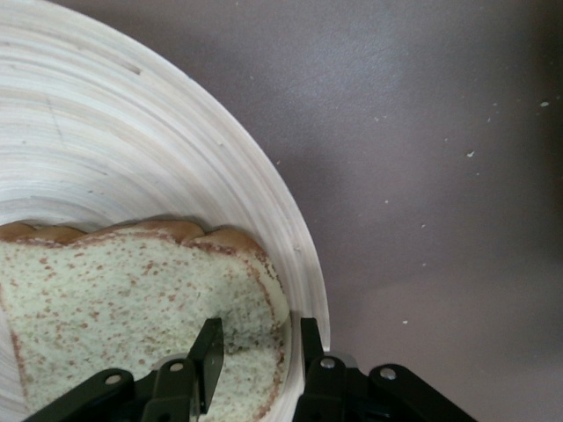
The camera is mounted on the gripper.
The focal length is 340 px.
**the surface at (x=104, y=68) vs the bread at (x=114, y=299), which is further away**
Between the surface at (x=104, y=68) and the bread at (x=114, y=299), the more distant from the lens is the bread at (x=114, y=299).

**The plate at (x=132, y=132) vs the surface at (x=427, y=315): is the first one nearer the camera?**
Yes

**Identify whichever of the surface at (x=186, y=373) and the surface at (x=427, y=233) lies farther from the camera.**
Of the surface at (x=186, y=373) and the surface at (x=427, y=233), the one with the larger depth is the surface at (x=427, y=233).

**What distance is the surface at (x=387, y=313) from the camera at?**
The z-distance from the camera to the surface at (x=387, y=313) is 213mm.

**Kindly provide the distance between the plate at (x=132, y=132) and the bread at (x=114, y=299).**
The 3D distance between the plate at (x=132, y=132) and the bread at (x=114, y=299) comes to 80mm.

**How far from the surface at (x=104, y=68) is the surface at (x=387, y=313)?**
The surface at (x=387, y=313) and the surface at (x=104, y=68) sit about 200mm from each other.

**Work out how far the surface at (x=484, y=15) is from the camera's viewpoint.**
The surface at (x=484, y=15) has a depth from the camera of 178mm.

